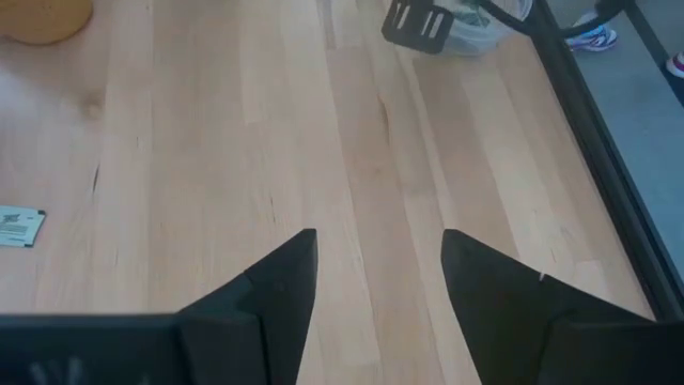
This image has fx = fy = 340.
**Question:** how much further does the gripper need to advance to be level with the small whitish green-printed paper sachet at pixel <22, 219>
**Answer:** ~18.3 cm

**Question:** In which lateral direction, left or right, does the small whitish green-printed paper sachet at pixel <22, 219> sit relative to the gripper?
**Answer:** Left

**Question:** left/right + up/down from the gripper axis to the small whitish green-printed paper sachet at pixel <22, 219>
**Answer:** Left: 30.2 cm; down: 7.8 cm

